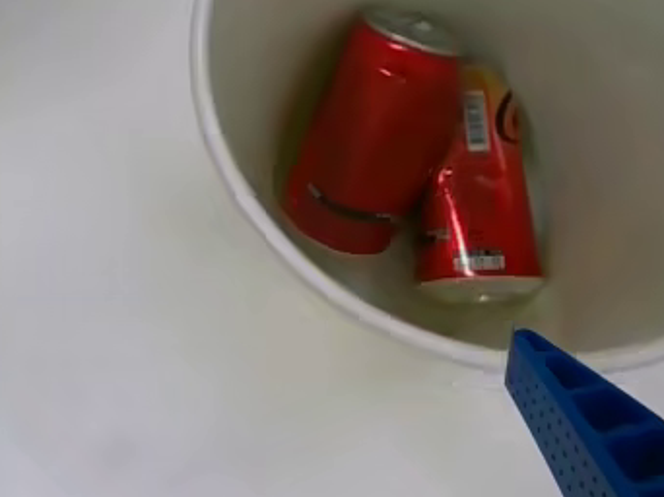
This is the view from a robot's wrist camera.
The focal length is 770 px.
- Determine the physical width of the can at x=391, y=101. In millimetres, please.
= 67
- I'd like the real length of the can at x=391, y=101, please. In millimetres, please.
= 124
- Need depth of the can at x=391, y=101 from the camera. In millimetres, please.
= 355
